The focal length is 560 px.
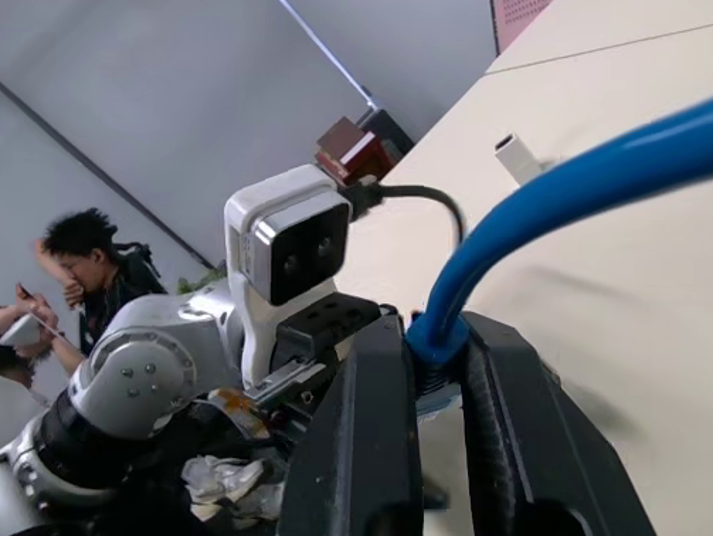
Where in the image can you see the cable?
(605, 176)

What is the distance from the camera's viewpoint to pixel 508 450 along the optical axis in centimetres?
6.3

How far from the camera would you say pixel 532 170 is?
1.307ft

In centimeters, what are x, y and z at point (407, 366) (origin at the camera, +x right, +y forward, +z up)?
(0.7, 7.6, -1.4)

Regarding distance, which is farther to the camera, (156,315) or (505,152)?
(505,152)

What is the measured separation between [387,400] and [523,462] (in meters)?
0.02

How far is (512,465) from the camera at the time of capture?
2.40 inches

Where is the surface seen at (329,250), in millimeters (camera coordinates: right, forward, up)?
(-11, 235, 7)

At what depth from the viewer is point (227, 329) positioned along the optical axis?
27.5cm

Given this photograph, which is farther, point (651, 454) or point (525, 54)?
point (525, 54)

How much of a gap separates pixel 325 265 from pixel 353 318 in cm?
2.6

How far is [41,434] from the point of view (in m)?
0.30

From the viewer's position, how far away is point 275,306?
0.23 metres

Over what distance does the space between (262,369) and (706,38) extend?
343mm

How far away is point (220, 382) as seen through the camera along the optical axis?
285 millimetres

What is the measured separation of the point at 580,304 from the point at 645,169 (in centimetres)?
23.8

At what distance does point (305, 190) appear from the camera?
0.718ft

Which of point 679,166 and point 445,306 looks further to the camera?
point 445,306
